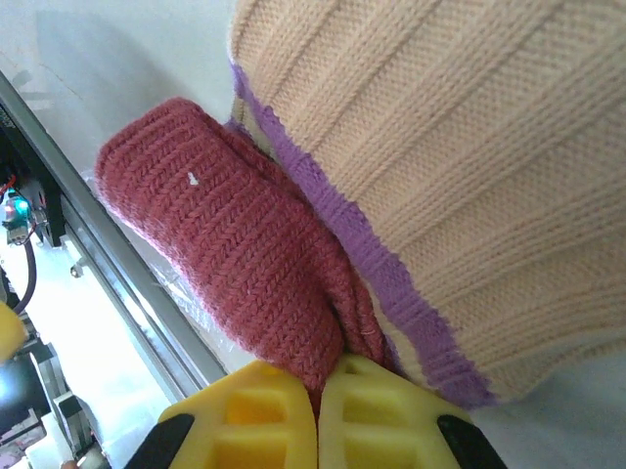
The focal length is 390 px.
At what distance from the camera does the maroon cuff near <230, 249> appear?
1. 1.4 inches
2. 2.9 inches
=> 2
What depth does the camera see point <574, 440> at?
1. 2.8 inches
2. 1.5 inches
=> 1
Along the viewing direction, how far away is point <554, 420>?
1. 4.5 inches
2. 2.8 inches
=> 2
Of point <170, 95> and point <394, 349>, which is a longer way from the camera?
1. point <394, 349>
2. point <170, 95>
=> 2
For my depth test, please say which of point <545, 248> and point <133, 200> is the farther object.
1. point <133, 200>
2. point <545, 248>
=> 1
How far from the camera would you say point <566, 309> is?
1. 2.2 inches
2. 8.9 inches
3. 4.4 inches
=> 1
